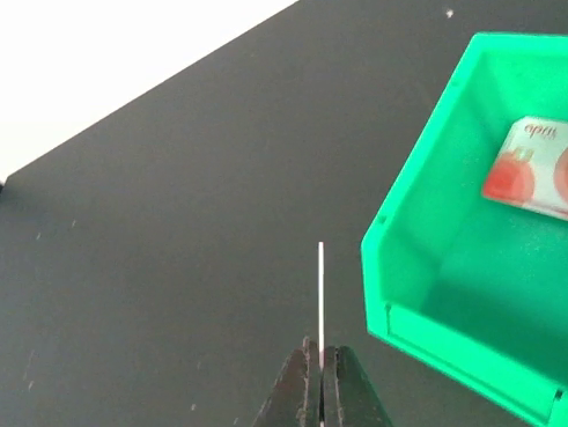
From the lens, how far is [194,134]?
0.54 meters

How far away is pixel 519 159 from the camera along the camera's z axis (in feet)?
0.90

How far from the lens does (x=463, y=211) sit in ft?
0.93

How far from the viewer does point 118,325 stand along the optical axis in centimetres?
46.5

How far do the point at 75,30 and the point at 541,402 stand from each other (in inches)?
25.41

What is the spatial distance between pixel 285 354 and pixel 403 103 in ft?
0.72

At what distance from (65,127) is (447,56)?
64.2 cm

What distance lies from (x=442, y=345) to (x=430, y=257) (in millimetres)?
60

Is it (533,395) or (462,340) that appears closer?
(533,395)

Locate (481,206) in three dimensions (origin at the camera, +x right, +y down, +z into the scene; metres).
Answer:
(0.130, -0.005, 0.289)

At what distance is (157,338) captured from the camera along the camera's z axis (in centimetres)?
42.2

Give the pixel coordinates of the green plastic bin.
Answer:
(405,272)

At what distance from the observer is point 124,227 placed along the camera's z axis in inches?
21.21

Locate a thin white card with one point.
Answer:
[321,284]

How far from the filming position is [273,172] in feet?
1.40

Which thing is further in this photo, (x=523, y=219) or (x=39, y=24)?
(x=39, y=24)

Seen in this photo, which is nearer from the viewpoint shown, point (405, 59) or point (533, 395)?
point (533, 395)

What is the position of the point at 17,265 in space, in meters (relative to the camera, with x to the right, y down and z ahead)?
(-0.381, 0.075, 0.665)

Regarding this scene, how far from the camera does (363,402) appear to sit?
0.223 feet
